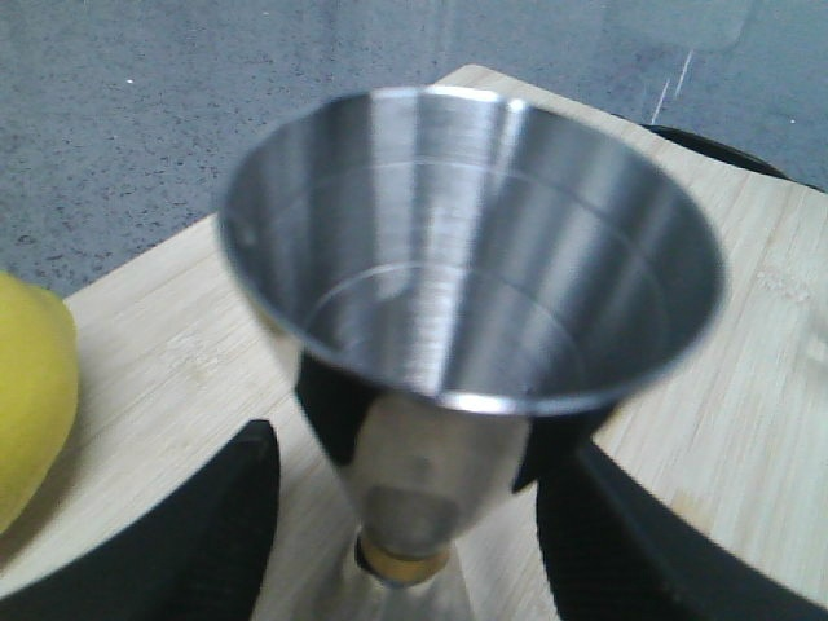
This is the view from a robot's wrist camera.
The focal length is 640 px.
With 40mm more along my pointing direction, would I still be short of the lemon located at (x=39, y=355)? no
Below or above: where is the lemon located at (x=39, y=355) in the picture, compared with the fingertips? above
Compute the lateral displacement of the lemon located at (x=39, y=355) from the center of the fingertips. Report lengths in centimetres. 7.6cm left
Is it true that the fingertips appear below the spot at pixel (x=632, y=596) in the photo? no
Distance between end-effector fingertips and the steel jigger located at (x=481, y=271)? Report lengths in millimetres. roughly 44mm
